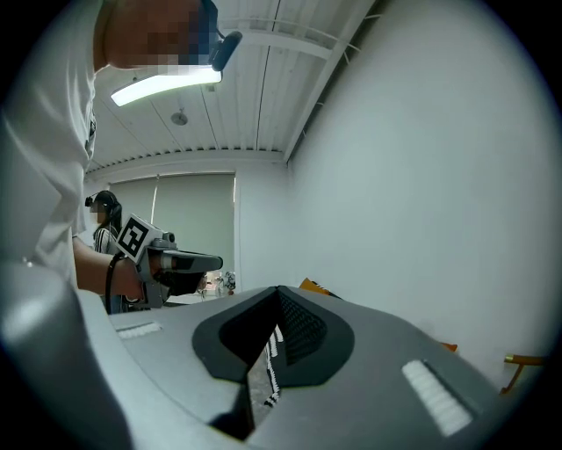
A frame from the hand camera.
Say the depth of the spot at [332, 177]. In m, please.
1.239 meters.
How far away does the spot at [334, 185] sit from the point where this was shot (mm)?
1215 millimeters.
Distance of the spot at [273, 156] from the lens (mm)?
2477 millimeters.
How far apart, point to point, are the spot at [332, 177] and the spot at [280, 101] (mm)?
1242 millimeters.
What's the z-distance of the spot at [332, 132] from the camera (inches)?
46.0 inches.
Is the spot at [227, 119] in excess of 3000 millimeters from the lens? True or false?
False.
